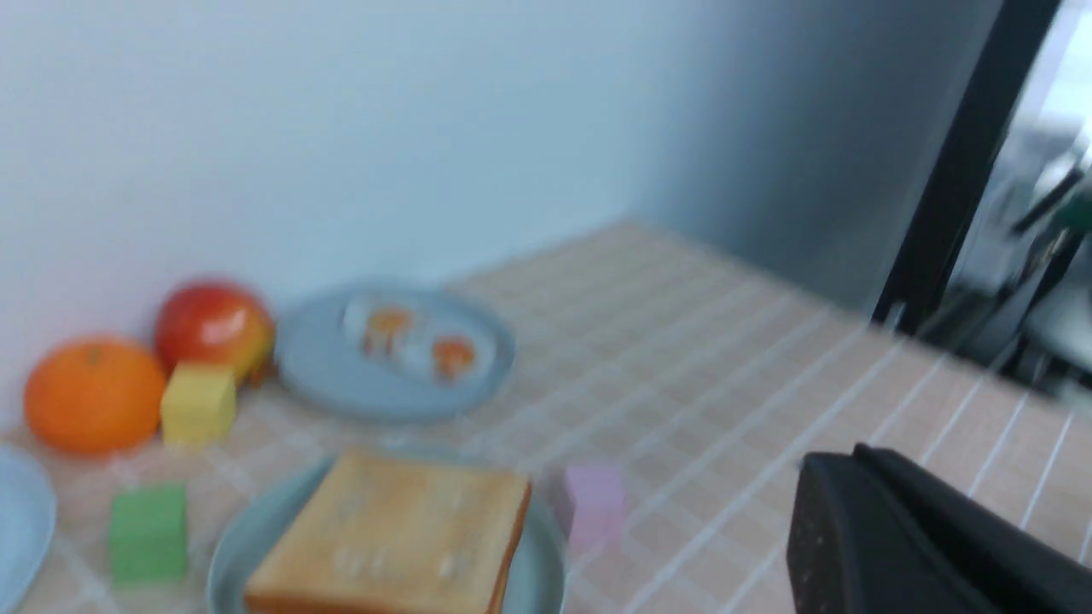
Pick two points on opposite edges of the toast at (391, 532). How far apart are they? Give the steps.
Real size ≈ 12.9 cm
Endpoints: (286, 532), (521, 532)
Apparent size = 521 − 286 = 235 px
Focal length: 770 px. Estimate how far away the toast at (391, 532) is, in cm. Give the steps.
Distance = focal length × real size / apparent size = 770 × 12.9 / 235 = 42.3 cm
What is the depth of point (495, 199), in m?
0.805
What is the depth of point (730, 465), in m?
0.614
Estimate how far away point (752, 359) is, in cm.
78.8
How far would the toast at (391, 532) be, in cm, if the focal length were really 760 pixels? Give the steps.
Distance = focal length × real size / apparent size = 760 × 12.9 / 235 = 41.7 cm
